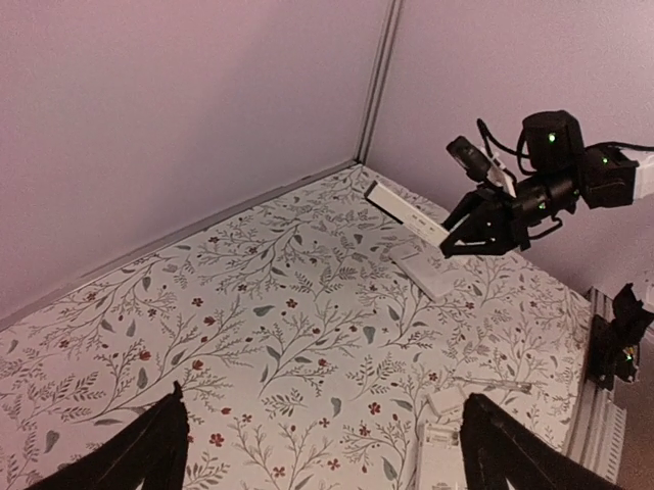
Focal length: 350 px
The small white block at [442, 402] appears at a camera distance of 41.6cm.
